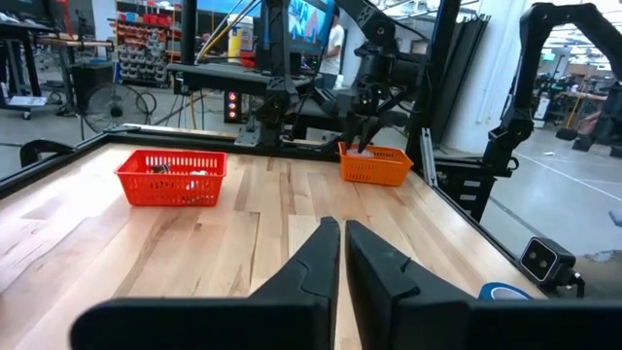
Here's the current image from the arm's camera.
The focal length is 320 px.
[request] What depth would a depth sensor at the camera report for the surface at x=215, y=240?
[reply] 17.1 inches
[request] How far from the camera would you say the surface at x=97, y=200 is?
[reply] 19.3 inches
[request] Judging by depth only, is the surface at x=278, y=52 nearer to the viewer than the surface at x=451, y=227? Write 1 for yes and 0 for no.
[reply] 0
